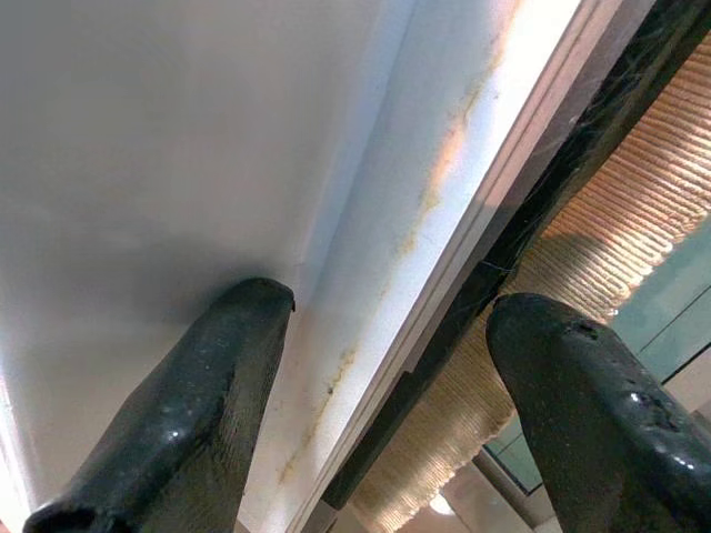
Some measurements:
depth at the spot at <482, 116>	2.9 in
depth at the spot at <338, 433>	4.7 in
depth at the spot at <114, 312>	3.1 in
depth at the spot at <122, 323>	3.2 in
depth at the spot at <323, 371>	4.5 in
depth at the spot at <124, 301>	3.1 in
